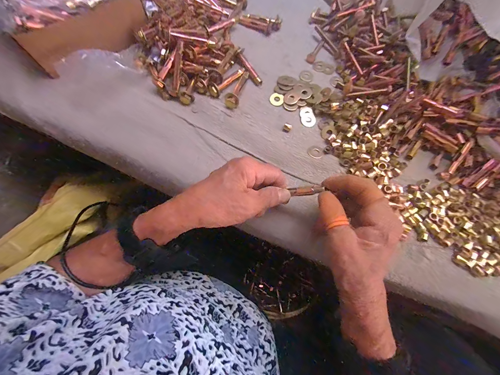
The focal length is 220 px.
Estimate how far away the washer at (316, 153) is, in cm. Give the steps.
Opposite edges: (307, 152), (323, 152)
Real size: about 2.2 cm
Size in the image = 323 - 307 = 16 px
Distance from the camera = focal length * real size / size in the image = 220 * 2.2 / 16 = 30.3 cm
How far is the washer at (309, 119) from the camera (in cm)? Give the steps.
Opposite edges: (300, 120), (316, 120)
Real size: about 2.2 cm
Size in the image = 316 - 300 = 16 px
Distance from the camera = focal length * real size / size in the image = 220 * 2.2 / 16 = 30.3 cm
